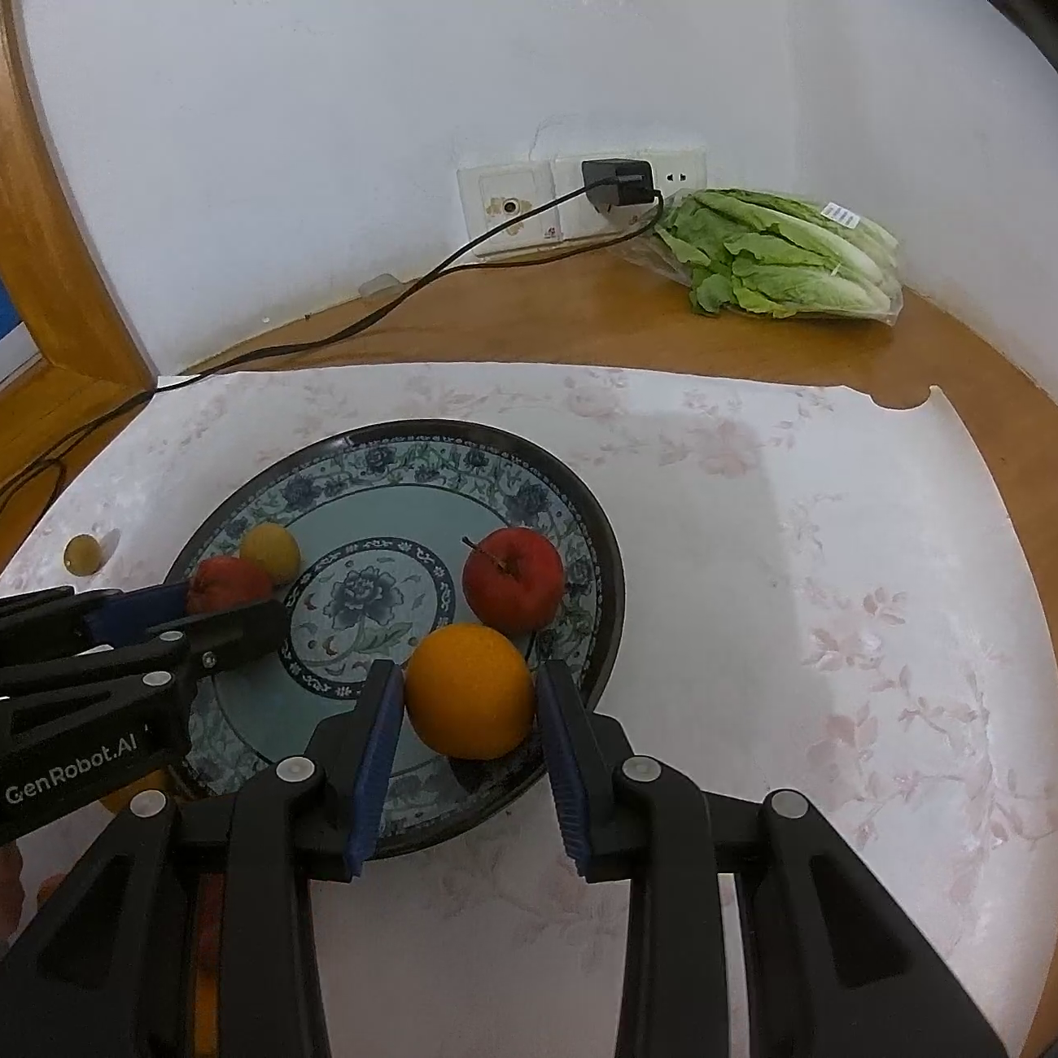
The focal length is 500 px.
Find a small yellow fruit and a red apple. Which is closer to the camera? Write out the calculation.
Small yellow fruit: at (266, 545), depth ≈ 17.6 cm
Red apple: at (514, 578), depth ≈ 13.7 cm
Compare the depths: 13.7 < 17.6
Closer: red apple
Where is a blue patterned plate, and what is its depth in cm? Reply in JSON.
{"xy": [379, 509], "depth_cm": 20.4}
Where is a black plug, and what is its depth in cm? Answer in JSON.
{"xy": [614, 181], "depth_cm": 31.9}
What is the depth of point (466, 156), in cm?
34.5
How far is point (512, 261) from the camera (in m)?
0.403
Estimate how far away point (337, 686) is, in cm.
15.5
